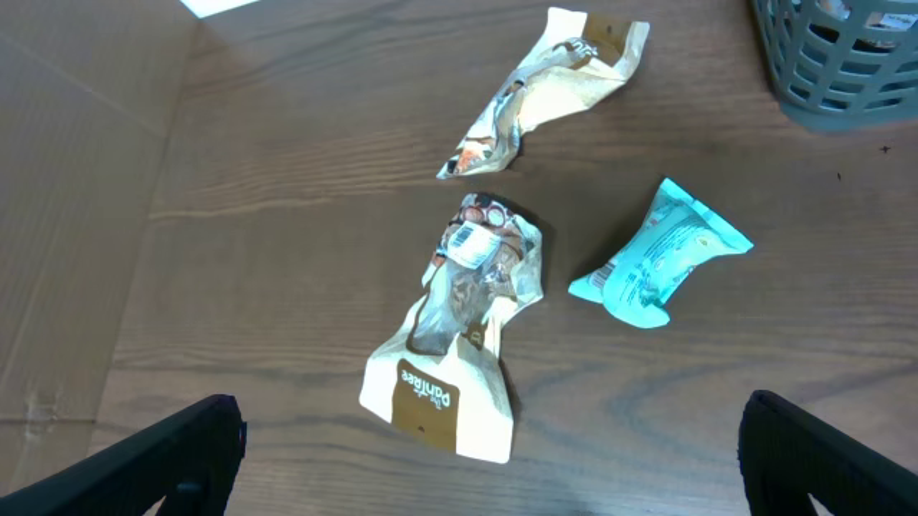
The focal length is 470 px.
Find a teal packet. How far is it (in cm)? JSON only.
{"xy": [686, 235], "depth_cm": 34.8}
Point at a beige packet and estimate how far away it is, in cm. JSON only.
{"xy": [435, 387], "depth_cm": 37.6}
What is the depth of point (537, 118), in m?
0.453
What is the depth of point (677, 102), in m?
0.427
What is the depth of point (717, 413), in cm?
34.4
